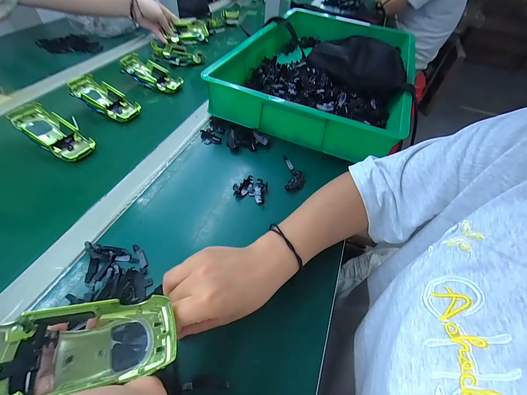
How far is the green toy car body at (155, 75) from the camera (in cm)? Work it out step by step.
Opposite edges: (122, 57), (178, 91)
True span ~ 14.8 cm
Span in pixels = sqrt((178 - 122)**2 + (91 - 57)**2) = 66 px
Focal length ~ 250 px
Distance from the camera = focal length * true span / span in pixels = 250 * 14.8 / 66 = 56.1 cm
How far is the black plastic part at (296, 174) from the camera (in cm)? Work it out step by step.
Opposite edges: (286, 156), (288, 191)
True span ~ 5.9 cm
Span in pixels = sqrt((288 - 286)**2 + (191 - 156)**2) = 35 px
Distance from the camera = focal length * true span / span in pixels = 250 * 5.9 / 35 = 42.1 cm
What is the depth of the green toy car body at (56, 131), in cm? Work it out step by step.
Opposite edges: (19, 107), (90, 154)
True span ~ 14.1 cm
Span in pixels = sqrt((90 - 19)**2 + (154 - 107)**2) = 85 px
Distance from the camera = focal length * true span / span in pixels = 250 * 14.1 / 85 = 41.5 cm
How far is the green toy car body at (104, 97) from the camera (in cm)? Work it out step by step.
Opposite edges: (73, 79), (135, 117)
True span ~ 14.2 cm
Span in pixels = sqrt((135 - 73)**2 + (117 - 79)**2) = 73 px
Distance from the camera = focal length * true span / span in pixels = 250 * 14.2 / 73 = 48.6 cm
